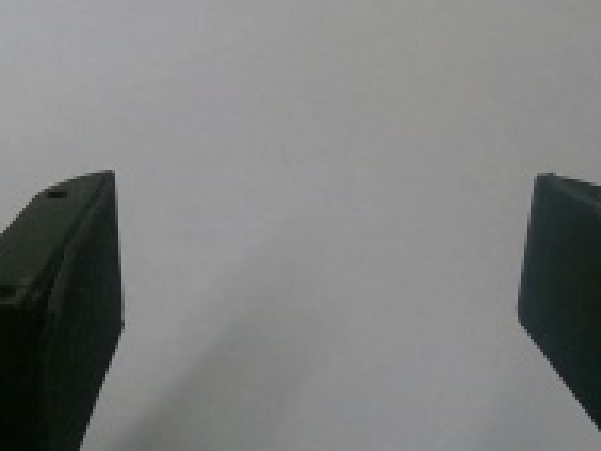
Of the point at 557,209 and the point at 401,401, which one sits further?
the point at 401,401

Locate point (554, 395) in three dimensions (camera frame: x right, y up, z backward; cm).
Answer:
(5.8, -3.9, -16.5)

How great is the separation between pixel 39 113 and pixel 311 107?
0.077m

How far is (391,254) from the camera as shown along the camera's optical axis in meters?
0.178

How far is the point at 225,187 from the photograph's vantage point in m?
0.177

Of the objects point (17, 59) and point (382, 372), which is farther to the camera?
point (17, 59)

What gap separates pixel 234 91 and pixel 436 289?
8.0 cm

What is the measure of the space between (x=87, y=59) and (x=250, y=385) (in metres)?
0.106

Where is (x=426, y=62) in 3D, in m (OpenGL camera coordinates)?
(0.042, 0.054, -0.233)

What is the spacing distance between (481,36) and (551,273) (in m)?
0.171

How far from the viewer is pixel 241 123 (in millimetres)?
193

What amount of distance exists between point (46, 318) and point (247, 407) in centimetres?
8.0

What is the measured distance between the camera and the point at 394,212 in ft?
0.613

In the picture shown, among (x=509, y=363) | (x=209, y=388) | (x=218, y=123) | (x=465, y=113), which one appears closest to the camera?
(x=209, y=388)

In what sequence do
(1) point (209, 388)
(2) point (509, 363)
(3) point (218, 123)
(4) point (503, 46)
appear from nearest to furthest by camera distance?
(1) point (209, 388), (2) point (509, 363), (3) point (218, 123), (4) point (503, 46)

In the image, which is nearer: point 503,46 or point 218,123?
point 218,123

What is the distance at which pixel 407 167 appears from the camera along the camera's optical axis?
19.9 centimetres

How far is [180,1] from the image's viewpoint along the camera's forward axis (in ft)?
0.719

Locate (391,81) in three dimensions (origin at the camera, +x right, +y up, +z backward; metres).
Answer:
(0.028, 0.046, -0.222)

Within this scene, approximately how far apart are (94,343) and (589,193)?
0.068 m

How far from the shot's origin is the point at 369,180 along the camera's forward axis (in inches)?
7.57

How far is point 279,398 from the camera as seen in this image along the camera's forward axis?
0.478 ft

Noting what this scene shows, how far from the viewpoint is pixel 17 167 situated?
163 mm
